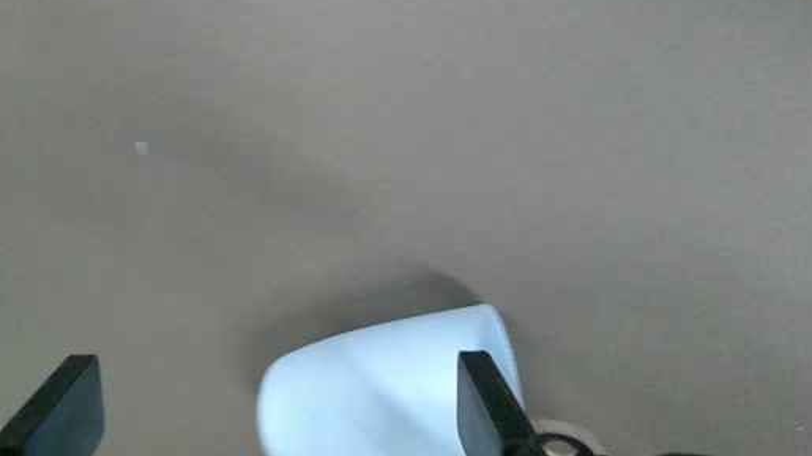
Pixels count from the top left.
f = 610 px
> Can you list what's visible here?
A pale blue cup-like object, a tiny pale speck, a partly hidden pale curved item and dark gripper fingers are visible on or above a plain surface.
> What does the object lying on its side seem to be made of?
Possibly smooth plastic or ceramic
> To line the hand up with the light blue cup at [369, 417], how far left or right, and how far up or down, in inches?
right: 1.3 and down: 2.8
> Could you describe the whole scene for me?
A smooth, pale blue cup-like object lies on its side on a plain greyish-brown surface, casting a soft shadow. Dark gripper fingers reach in from the bottom of the view, one of them in front of the object. Most of the surface is empty apart from a tiny pale speck toward the upper left.
